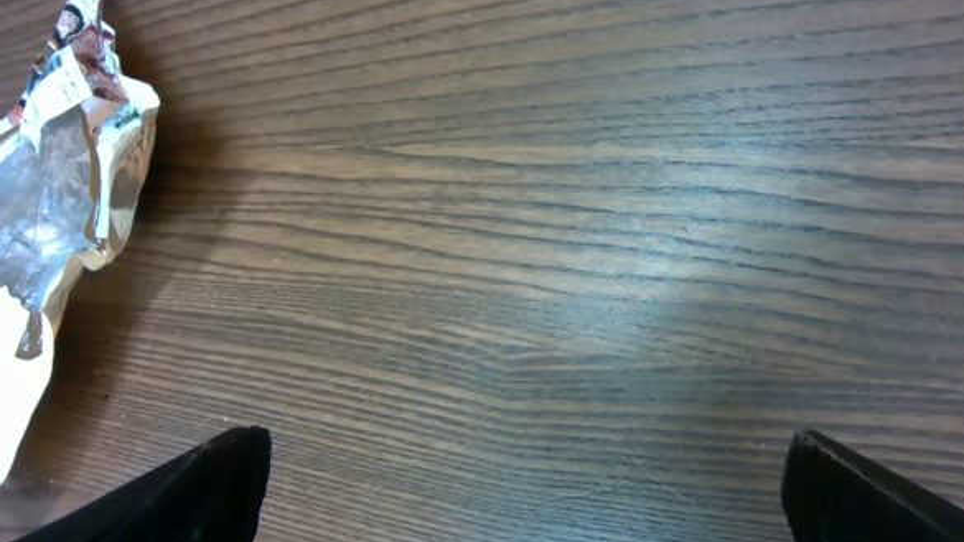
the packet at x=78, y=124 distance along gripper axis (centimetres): 14.0
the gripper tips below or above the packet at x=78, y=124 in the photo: below
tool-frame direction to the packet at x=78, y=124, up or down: up
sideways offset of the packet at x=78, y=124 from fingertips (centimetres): left 17.7
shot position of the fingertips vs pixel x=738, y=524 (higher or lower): higher
